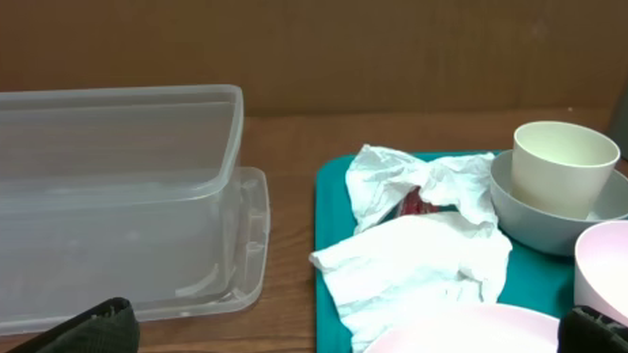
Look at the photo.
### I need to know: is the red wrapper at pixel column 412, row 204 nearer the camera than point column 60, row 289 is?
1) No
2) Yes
1) No

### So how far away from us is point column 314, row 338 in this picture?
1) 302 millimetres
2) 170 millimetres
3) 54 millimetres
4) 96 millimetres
1) 302 millimetres

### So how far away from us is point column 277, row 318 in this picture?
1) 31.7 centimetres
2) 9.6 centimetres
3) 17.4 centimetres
1) 31.7 centimetres

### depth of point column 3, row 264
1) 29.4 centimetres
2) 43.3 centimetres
1) 29.4 centimetres

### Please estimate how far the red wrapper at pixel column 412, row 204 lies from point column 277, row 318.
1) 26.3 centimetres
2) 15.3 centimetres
2) 15.3 centimetres

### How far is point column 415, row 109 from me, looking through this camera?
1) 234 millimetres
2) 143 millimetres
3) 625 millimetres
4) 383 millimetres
3) 625 millimetres

